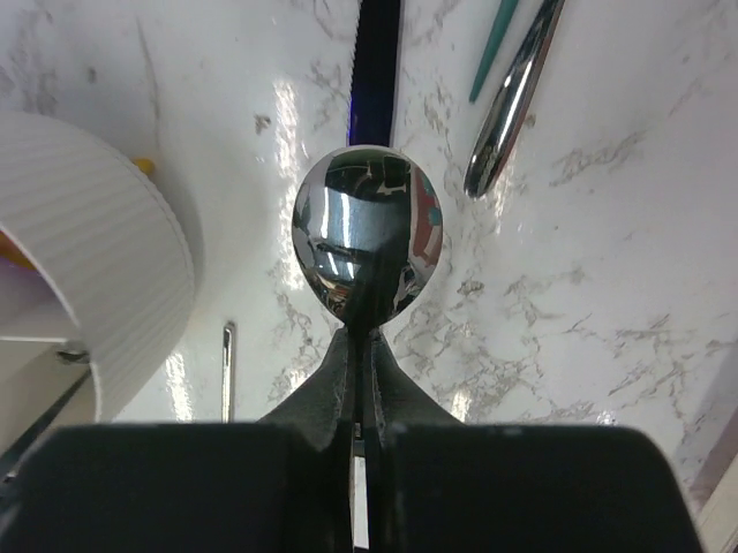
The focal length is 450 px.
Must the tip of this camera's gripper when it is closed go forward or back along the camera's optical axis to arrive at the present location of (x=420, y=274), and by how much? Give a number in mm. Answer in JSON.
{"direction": "back", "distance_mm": 21}

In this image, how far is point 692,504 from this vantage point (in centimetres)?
26.5

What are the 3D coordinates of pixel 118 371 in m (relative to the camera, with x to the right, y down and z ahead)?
(-0.096, 0.036, 0.173)

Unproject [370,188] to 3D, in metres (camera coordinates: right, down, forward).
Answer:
(0.001, -0.024, 0.119)

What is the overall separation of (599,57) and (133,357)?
0.724 feet

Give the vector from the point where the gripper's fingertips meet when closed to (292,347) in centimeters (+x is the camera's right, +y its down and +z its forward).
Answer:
(-4.1, 2.0, 11.4)

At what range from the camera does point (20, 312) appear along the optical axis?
16.9cm

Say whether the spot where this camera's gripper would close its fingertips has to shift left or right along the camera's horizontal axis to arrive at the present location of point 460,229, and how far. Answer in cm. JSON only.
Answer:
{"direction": "right", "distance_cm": 4.7}

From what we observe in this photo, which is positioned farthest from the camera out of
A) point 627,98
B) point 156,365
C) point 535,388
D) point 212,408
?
point 212,408

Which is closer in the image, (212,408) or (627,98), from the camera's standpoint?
(627,98)

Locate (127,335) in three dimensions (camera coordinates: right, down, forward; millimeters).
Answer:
(-94, 23, 175)

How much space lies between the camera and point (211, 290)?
25.4cm

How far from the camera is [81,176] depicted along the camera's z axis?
173 millimetres

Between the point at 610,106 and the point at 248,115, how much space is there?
0.511 ft

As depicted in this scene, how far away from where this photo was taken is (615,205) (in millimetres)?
198

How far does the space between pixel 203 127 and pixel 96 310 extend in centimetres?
10.2

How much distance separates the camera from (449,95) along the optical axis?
19.0 cm

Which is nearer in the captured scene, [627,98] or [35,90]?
[627,98]

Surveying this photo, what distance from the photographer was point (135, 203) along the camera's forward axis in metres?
0.191

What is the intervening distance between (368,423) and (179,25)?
0.197m

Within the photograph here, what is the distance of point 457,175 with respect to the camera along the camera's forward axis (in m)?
0.204

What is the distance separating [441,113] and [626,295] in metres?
0.124

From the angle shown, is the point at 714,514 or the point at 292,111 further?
the point at 714,514

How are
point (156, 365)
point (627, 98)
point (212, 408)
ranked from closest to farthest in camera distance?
1. point (627, 98)
2. point (156, 365)
3. point (212, 408)

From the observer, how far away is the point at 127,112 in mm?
217

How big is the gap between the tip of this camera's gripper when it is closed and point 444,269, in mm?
90

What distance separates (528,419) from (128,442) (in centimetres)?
25.9
